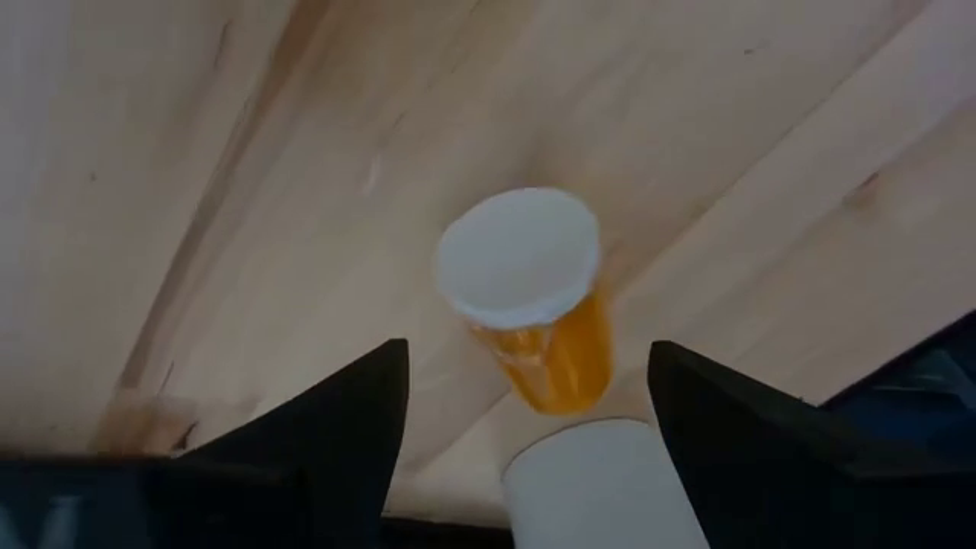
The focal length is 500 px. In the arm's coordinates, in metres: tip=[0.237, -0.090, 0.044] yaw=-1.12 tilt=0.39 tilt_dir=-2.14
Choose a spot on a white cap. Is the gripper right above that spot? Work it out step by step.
White cap: pixel (516, 261)
Going straight down, the gripper lands at: (521, 324)
Error right in the picture ≈ 0.002 m
Error up in the picture ≈ 0.008 m
Picture right, in the arm's axes = (cos(yaw), sin(yaw)) = (cos(-1.12), sin(-1.12)) = (0.436, -0.900)
Picture up, in the arm's axes = (-sin(yaw), cos(yaw)) = (0.900, 0.436)
Move = error right · picture right + error up · picture up = 0.002 · (0.436, -0.900) + 0.008 · (0.900, 0.436) = (0.008, 0.002) m
Goal = tip + move = (0.237, -0.090) + (0.008, 0.002) = (0.245, -0.088) m
Length of the move = √(0.008² + 0.002²) = 0.008 m
Lined up (within 0.02 m)? 0.008 < 0.02, so yes
